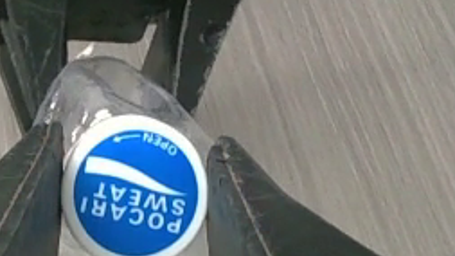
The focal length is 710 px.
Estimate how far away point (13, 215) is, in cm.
9.6
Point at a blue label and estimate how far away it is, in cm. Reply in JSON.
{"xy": [137, 192], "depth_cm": 13.1}
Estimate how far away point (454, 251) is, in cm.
46.5
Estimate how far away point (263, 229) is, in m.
0.09
